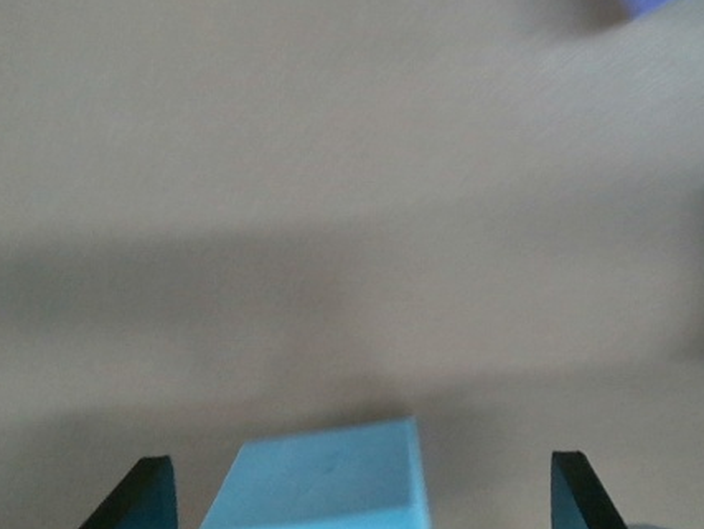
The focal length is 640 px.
How far is it from the light blue block at (x=320, y=528) over to the spot at pixel (x=160, y=269)? [cm]
10.6 centimetres
Depth reading at the light blue block at (x=320, y=528)? [cm]
16.2 centimetres
The spot at pixel (x=15, y=514) is how far from the camera? [cm]
24.4 centimetres
From where this photo was taken, how far away is the spot at pixel (x=437, y=386)? [cm]
22.5 centimetres
What depth would a depth sensor at the camera report for the spot at pixel (x=160, y=269)? [cm]
22.5 centimetres
What's the camera depth reading for the spot at pixel (x=417, y=46)? [cm]
20.6 centimetres
From the camera, how far is the spot at pixel (x=647, y=435)? [cm]
22.3 centimetres
Judging from the image, how far is the spot at pixel (x=647, y=435) from the spot at pixel (x=417, y=46)? [cm]
15.9 centimetres
